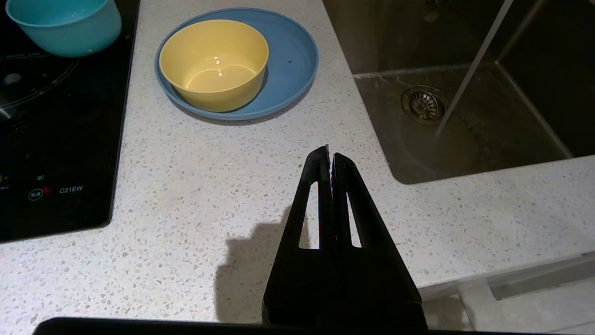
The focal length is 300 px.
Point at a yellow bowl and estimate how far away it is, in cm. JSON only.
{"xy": [214, 56], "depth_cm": 37.4}
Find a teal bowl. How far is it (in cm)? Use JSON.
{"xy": [73, 27], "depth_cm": 33.6}
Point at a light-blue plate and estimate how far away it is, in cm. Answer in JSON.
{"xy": [292, 64], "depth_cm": 38.1}
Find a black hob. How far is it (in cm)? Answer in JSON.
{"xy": [62, 93], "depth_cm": 35.1}
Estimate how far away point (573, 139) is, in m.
0.583
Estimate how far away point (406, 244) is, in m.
0.278
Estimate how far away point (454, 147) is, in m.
0.601
